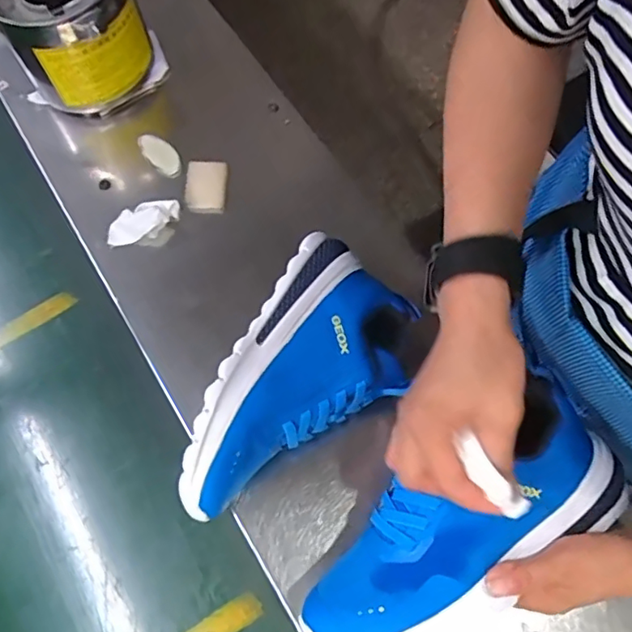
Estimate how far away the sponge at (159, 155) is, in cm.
59.0
